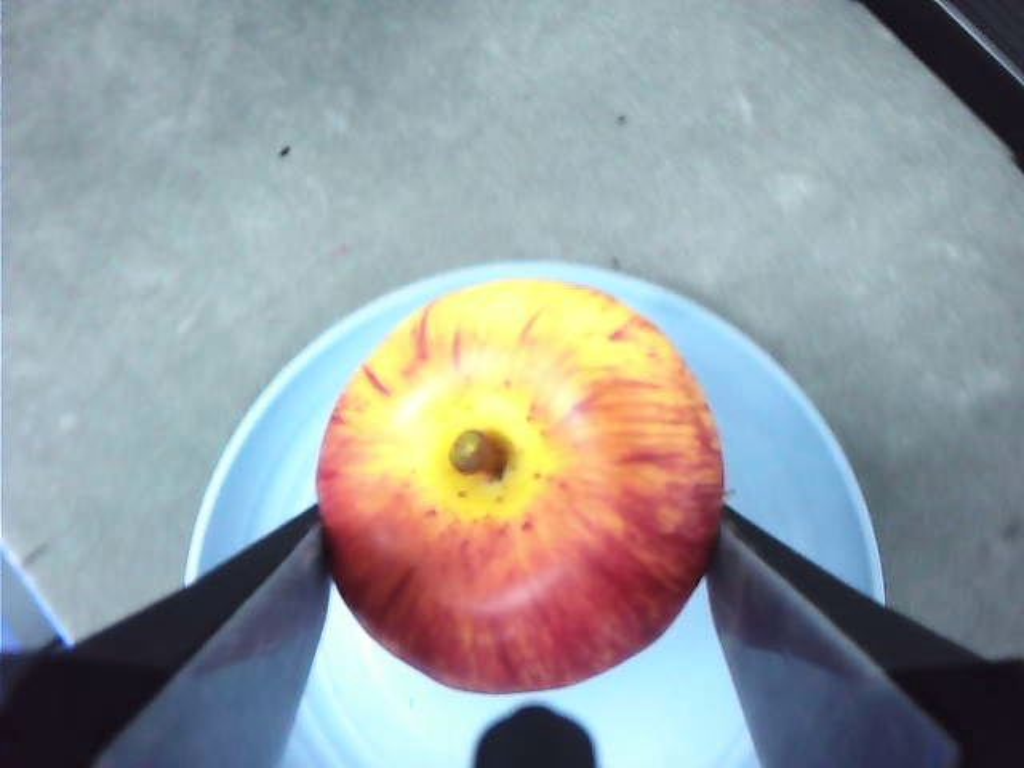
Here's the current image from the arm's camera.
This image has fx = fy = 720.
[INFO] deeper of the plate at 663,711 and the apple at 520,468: The plate
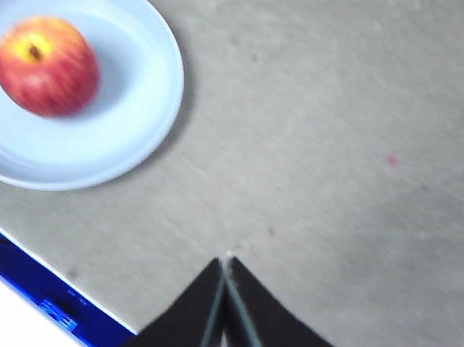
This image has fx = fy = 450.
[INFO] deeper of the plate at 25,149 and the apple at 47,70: The plate
